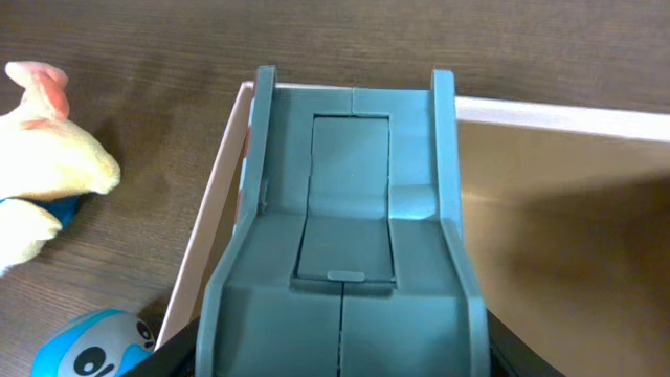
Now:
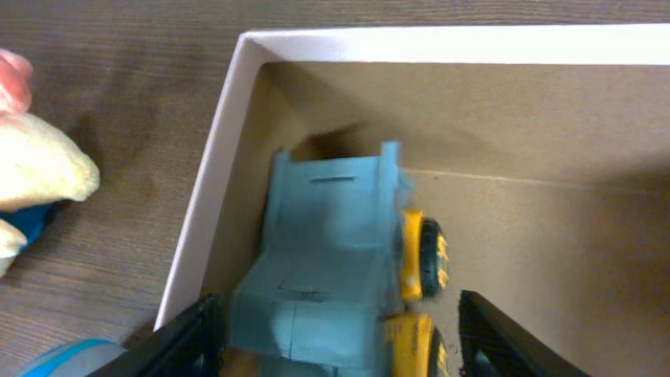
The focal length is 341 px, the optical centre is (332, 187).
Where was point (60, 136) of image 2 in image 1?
[90, 139]
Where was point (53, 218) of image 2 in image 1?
[80, 207]
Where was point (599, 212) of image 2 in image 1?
[530, 226]
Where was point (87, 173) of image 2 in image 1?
[110, 171]
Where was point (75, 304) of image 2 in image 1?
[98, 281]
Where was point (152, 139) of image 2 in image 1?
[166, 143]
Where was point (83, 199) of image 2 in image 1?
[106, 192]
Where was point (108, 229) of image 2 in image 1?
[126, 219]
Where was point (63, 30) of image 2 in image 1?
[90, 40]
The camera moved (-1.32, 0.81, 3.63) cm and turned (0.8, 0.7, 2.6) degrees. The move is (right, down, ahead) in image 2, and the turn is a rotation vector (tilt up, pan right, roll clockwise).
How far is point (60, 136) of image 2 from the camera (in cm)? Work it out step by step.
Same point in image 1: (90, 139)
Lens distortion: small
Without the rotation = (90, 139) rotated by (-0.8, -0.7, -2.6) degrees = (82, 155)
Shift in x = 82 - 60 = 22 px
Pixels from centre = 82 - 332 = -250 px
Depth = (focal length * move right - pixels from centre * move ahead) / shift = (341 * (-1.32) - (-250) * 3.63) / 22 = (-450.12 - (-907.5)) / 22 = 457.38 / 22 = 20.8 cm
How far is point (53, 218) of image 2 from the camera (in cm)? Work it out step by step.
Same point in image 1: (80, 207)
Lens distortion: small
Without the rotation = (80, 207) rotated by (-0.8, -0.7, -2.6) degrees = (74, 224)
Shift in x = 74 - 53 = 21 px
Pixels from centre = 74 - 332 = -258 px
Depth = (focal length * move right - pixels from centre * move ahead) / shift = (341 * (-1.32) - (-258) * 3.63) / 21 = (-450.12 - (-936.54)) / 21 = 486.42 / 21 = 23.2 cm
